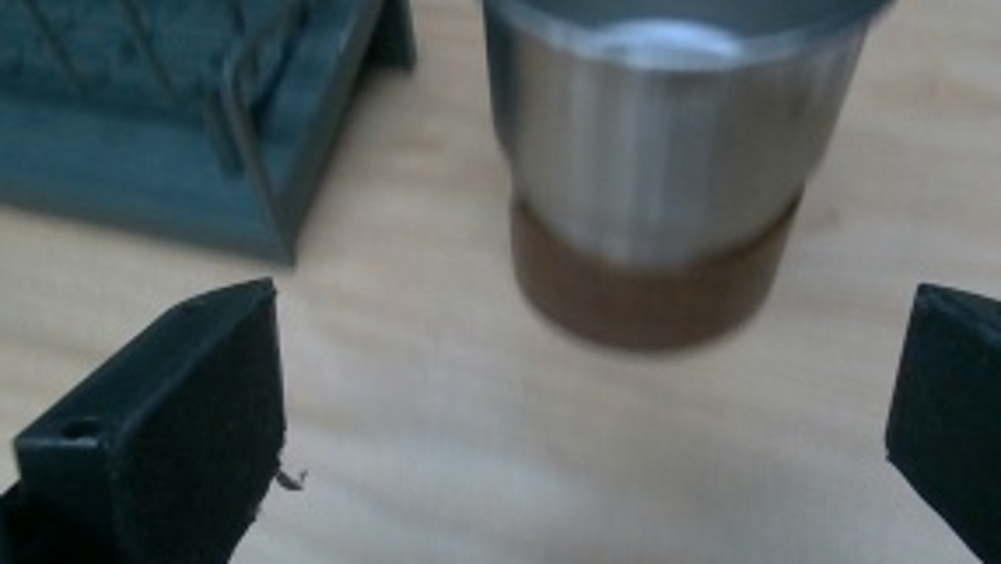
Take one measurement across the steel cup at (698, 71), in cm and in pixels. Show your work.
Actual size ~ 6.2 cm
Opposite edges: (491, 71), (852, 71)
Size in the image = 852 - 491 = 361 px
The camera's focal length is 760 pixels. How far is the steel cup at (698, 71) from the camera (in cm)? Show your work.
Depth = focal length * actual size / size in the image = 760 * 6.2 / 361 = 13.1 cm
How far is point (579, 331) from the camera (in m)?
0.181
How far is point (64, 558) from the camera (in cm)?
6.1
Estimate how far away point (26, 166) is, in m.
0.211
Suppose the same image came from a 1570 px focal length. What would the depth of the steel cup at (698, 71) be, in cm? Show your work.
Depth = focal length * actual size / size in the image = 1570 * 6.2 / 361 = 27.0 cm
